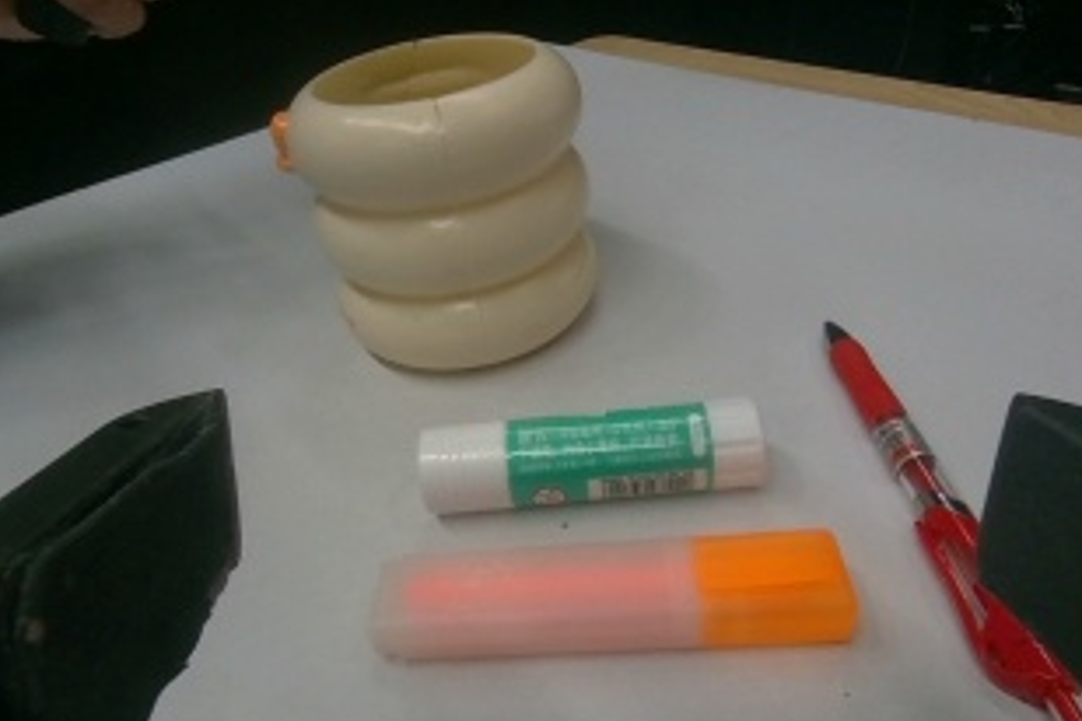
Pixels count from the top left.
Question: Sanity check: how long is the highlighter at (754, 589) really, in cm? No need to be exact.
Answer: 11

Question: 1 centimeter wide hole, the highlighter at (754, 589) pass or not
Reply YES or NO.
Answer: NO.

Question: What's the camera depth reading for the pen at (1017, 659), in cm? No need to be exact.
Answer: 16

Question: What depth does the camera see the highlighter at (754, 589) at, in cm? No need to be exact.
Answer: 17

